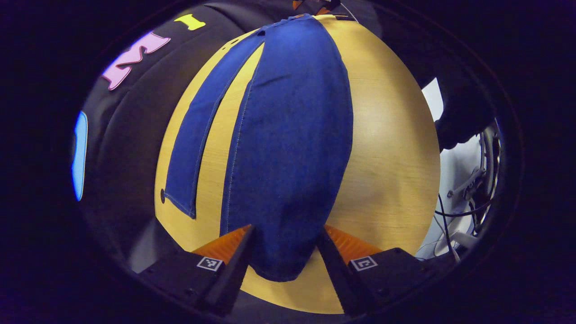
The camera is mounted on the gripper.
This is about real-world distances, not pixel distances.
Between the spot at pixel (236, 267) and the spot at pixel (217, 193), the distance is 14 cm.
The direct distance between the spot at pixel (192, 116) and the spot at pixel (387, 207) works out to 39 cm.
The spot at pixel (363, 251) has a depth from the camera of 7 cm.
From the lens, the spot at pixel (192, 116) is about 26 cm away.
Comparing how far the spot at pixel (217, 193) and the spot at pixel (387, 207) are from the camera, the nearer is the spot at pixel (387, 207).
